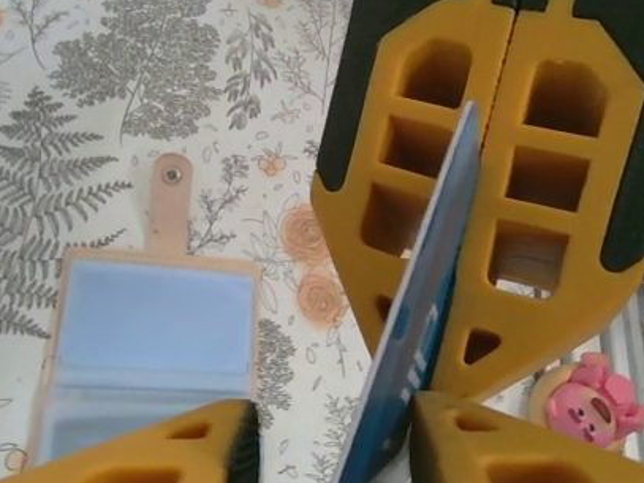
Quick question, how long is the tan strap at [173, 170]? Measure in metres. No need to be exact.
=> 0.06m
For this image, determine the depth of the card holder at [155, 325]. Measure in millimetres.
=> 314mm
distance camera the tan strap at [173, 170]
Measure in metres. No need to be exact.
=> 0.34m
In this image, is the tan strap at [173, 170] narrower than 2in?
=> Yes
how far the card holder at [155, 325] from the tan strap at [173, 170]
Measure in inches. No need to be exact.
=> 3in
